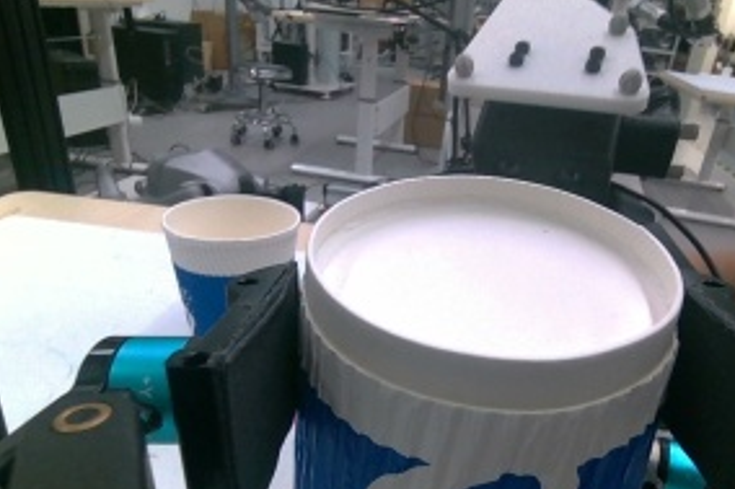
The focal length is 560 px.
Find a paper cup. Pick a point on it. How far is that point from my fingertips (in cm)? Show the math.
Where the fingertips would meet: at (469, 334), depth ≈ 11.4 cm
Paper cup: at (236, 244), depth ≈ 30.8 cm
Forward = object depth − fingertip depth = 30.8 − 11.4 = 19.4 cm
Right of the fingertips ≈ -11.1 cm
Down from the fingertips ≈ -3.6 cm
Distance = √(forward² + right² + down²) = √(19.4² + (-11.1)² + (-3.6)²) = 22.6 cm
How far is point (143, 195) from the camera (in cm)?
223.5
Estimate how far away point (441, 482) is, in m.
0.072
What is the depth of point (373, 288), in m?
0.084
